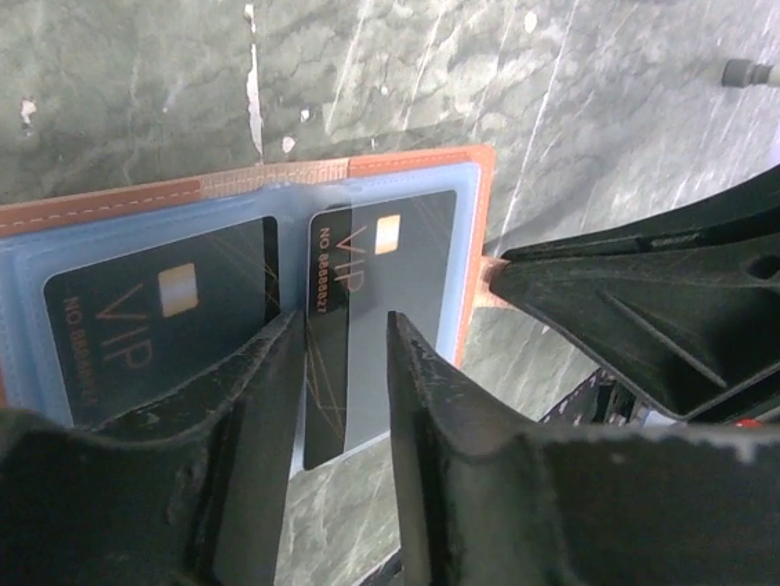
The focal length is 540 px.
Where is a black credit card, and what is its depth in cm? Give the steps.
Location: (141, 319)
Edges: (58, 354), (277, 294)
Size in pixels = sqrt((277 - 58)**2 + (354 - 294)**2) = 227 px
True size ~ 5.6 cm
Distance = focal length * true size / size in pixels = 540 * 5.6 / 227 = 13.3 cm
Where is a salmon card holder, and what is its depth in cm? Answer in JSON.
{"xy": [111, 310], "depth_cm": 12.2}
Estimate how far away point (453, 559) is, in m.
0.06
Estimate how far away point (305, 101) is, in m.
0.14
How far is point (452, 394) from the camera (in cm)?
8.8
